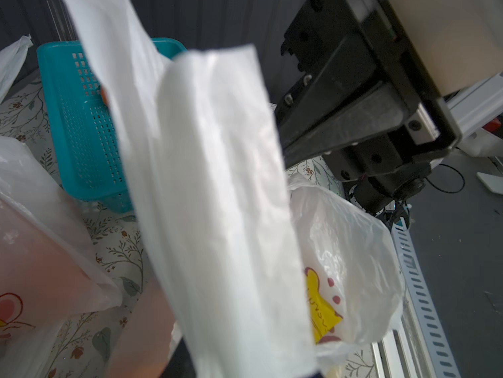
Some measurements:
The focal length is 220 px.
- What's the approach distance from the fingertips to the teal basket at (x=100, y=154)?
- 0.318 meters from the fingertips.
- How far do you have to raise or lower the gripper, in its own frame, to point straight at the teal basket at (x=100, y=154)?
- You'd move 0.061 meters down.
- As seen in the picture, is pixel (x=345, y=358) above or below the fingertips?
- In the picture, pixel (x=345, y=358) is below the fingertips.
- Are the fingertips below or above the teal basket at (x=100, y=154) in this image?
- The fingertips appear below the teal basket at (x=100, y=154) in the image.
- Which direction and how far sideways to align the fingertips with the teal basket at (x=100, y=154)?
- 0.251 meters to the left.
